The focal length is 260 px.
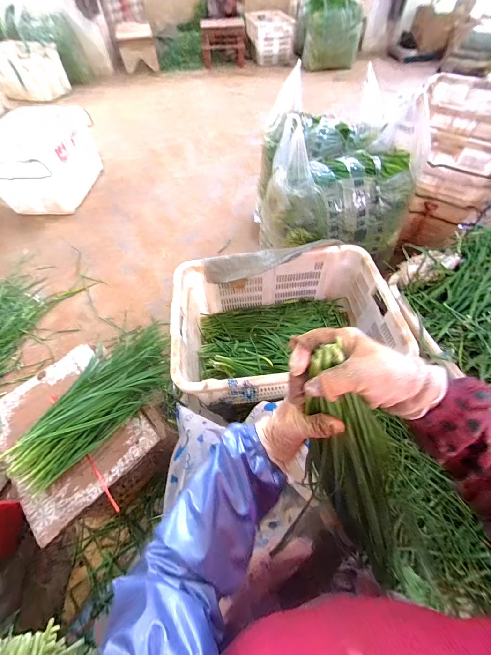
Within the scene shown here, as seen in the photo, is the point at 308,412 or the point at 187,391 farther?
the point at 187,391

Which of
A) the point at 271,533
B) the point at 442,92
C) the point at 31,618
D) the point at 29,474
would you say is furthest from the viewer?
the point at 442,92

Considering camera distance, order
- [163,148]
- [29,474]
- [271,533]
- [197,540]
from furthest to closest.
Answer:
[163,148]
[29,474]
[271,533]
[197,540]

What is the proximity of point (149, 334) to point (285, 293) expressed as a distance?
0.544 meters

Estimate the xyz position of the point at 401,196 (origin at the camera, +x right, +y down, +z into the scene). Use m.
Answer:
(0.508, -0.427, 0.849)

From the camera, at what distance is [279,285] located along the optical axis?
1033 mm

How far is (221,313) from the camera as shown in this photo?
1.051 meters

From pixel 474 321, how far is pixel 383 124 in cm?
84.3

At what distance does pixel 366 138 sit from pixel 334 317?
71.1 cm

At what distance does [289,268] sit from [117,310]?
796 millimetres

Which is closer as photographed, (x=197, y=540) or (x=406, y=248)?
(x=197, y=540)

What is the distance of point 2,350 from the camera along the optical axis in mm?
1075

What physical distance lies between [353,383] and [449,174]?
42.70 inches

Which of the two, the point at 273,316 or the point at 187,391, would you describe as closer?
the point at 187,391

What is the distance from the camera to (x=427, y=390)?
0.258 m

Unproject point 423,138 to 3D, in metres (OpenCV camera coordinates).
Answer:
(0.526, -0.557, 0.770)

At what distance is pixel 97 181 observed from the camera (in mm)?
1653

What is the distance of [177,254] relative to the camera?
1381 millimetres

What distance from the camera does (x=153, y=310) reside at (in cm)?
118.1

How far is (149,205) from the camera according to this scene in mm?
1587

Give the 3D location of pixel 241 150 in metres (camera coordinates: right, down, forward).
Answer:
(-0.030, -1.176, 1.732)

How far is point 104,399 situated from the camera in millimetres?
669

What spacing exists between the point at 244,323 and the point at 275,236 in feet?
1.159
